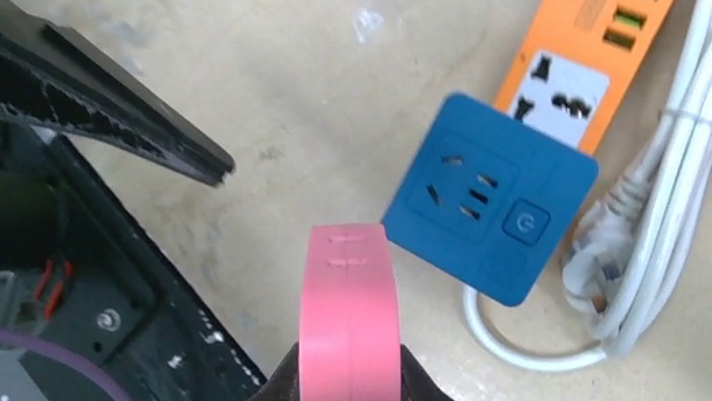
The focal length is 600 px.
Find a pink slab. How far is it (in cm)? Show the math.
Position in the image: (347, 340)
Opposite edges: (301, 396), (399, 396)
Apparent size = 399 - 301 = 98 px
Actual size: about 1.6 cm
Distance from the camera = focal length * actual size / apparent size = 600 * 1.6 / 98 = 9.8 cm
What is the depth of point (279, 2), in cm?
32.7
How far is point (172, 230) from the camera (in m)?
0.36
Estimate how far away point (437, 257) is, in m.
0.21
